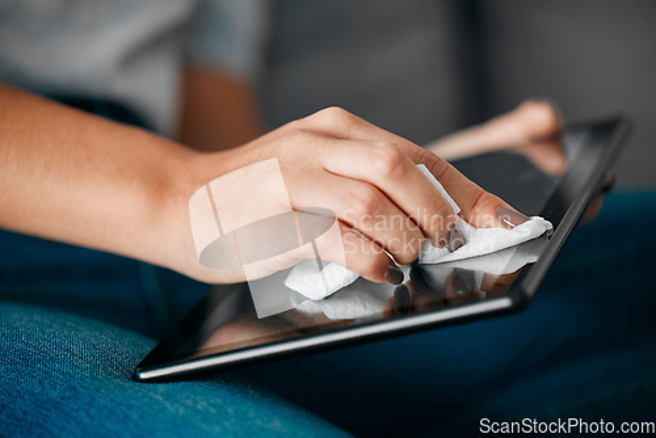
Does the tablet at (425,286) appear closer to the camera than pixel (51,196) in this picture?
yes

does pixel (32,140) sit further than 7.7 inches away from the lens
yes

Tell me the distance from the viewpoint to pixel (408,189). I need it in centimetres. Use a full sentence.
Along the camera's viewing axis, pixel (408,189) is 32.9 centimetres out.

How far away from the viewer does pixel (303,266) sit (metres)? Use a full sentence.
Pixel (303,266) sits 0.357 metres from the camera.

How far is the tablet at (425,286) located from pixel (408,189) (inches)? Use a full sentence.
The distance from the tablet at (425,286) to pixel (408,189) is 1.8 inches.

